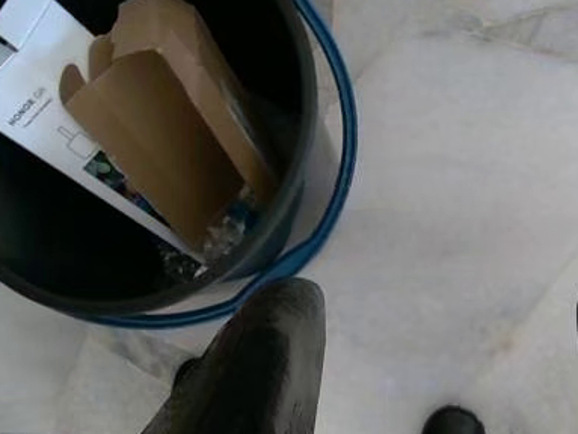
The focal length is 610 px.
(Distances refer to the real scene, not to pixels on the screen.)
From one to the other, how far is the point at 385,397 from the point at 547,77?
39.3 cm

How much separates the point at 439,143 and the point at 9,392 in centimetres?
59.9

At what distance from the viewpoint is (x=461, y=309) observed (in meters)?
0.639

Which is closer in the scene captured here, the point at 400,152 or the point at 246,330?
the point at 246,330

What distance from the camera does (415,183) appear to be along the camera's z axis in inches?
26.37

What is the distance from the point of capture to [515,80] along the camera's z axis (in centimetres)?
65.8

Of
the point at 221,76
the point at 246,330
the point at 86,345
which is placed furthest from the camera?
the point at 86,345

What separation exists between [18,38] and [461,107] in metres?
0.430

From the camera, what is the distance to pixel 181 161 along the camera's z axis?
59.8 centimetres

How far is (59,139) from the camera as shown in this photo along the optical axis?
53.7 cm

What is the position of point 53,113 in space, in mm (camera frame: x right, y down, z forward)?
(-189, -83, 525)

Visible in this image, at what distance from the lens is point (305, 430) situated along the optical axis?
0.269 ft

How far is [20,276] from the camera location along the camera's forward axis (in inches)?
17.61

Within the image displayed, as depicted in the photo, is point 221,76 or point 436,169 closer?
point 221,76

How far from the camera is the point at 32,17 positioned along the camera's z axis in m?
0.497

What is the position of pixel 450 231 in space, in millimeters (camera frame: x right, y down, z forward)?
(175, 15, 653)

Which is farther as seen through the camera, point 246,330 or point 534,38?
point 534,38

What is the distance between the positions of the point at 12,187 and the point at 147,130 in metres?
0.118

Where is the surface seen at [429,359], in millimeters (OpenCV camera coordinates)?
(151, 154, 641)

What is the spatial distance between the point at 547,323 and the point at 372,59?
351mm

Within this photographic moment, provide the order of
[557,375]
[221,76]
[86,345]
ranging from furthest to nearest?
[86,345]
[557,375]
[221,76]

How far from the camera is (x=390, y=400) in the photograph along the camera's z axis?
2.124ft

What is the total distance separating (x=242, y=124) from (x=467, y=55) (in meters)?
0.311
